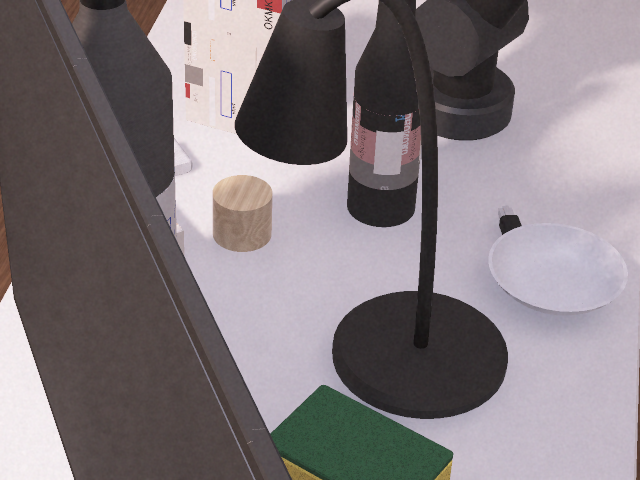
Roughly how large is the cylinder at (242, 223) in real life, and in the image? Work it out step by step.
True span ≈ 6.5 cm
Endpoints: (242, 175), (242, 251)
Span in pixels = 251 − 175 = 76 px
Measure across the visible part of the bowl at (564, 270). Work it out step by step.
True span ≈ 11.2 cm
Endpoints: (488, 259), (626, 279)
Span in pixels = √((626 − 488)² + (279 − 259)²) = 139 px
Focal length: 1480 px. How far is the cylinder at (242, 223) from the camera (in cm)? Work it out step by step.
Distance from the camera = focal length × true span / span in pixels = 1480 × 6.5 / 76 = 126.6 cm
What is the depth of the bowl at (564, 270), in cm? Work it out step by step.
Distance from the camera = focal length × true span / span in pixels = 1480 × 11.2 / 139 = 119.3 cm
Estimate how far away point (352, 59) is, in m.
1.483
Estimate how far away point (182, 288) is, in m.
0.510
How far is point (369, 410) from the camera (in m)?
1.055
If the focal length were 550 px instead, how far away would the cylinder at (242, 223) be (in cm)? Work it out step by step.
Distance from the camera = focal length × true span / span in pixels = 550 × 6.5 / 76 = 47.0 cm
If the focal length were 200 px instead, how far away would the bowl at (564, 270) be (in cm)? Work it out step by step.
Distance from the camera = focal length × true span / span in pixels = 200 × 11.2 / 139 = 16.1 cm
